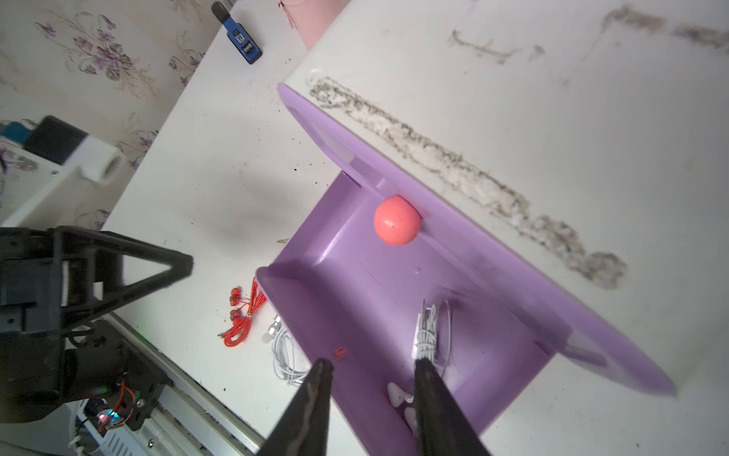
Give me the depth of the surface at x=401, y=137. Reply in plain English.
=> The depth of the surface at x=401, y=137 is 10.0 centimetres.
Give an estimate of the distance between the purple drawer @ x=354, y=285 and the surface at x=234, y=348. Reply in plain English.
=> Going straight from the purple drawer @ x=354, y=285 to the surface at x=234, y=348 covers 21.6 centimetres.
I'm checking: the purple drawer @ x=354, y=285 further than 10 centimetres from the camera? (yes/no)
=> yes
Please report the distance between the lens and the surface at x=166, y=234. Reply in plain English.
=> In camera coordinates, the surface at x=166, y=234 has a depth of 45.9 centimetres.
Please tell me the depth of the surface at x=556, y=303 as seen from the camera. Reply in plain English.
=> The distance from the camera to the surface at x=556, y=303 comes out to 7.2 centimetres.
Identify whichever of the surface at x=245, y=236 and the surface at x=234, y=348 lies farther from the camera. Reply in plain English.
=> Given the surface at x=245, y=236 and the surface at x=234, y=348, the farther one from the lens is the surface at x=245, y=236.
How far off is the surface at x=131, y=75 from whoever took this picture? Reply in plain English.
=> From the lens, the surface at x=131, y=75 is about 55.5 centimetres away.
